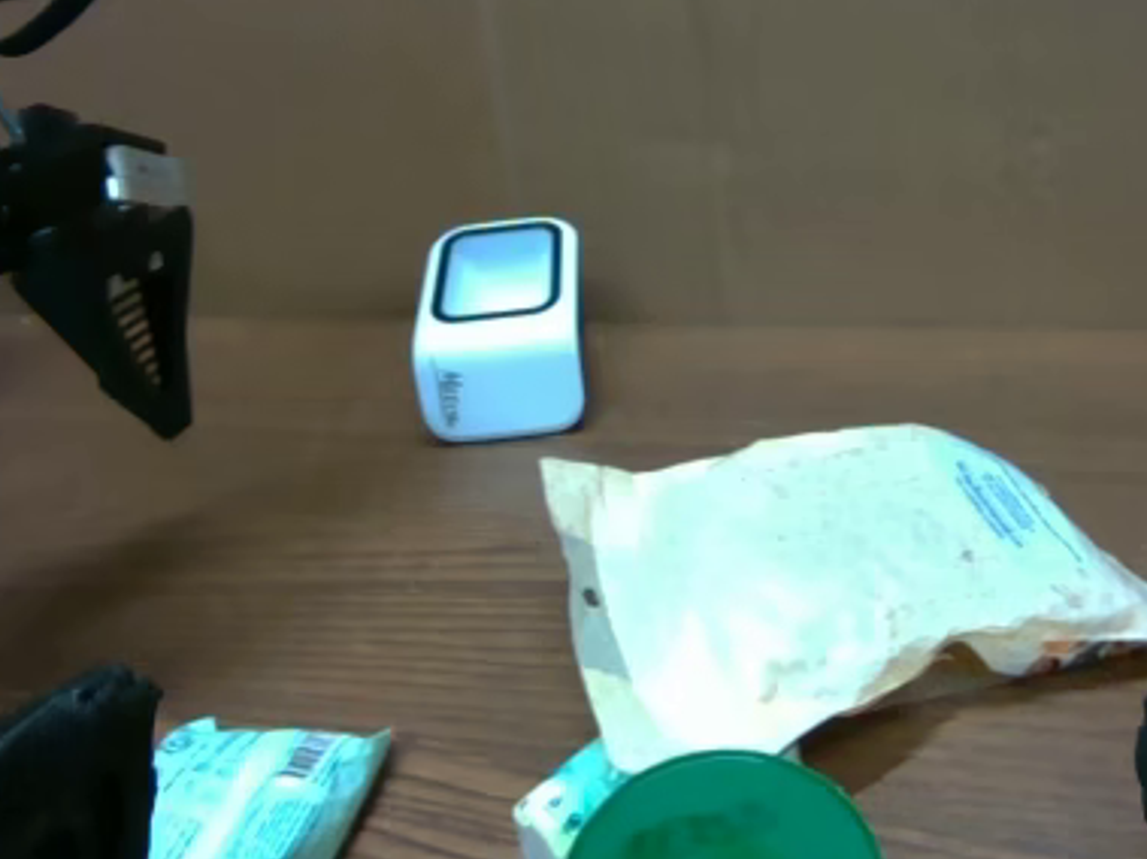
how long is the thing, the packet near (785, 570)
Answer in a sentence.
The object referred to as the packet near (785, 570) is roughly 190 mm long.

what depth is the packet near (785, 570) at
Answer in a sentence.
The packet near (785, 570) sits 335 mm from the camera.

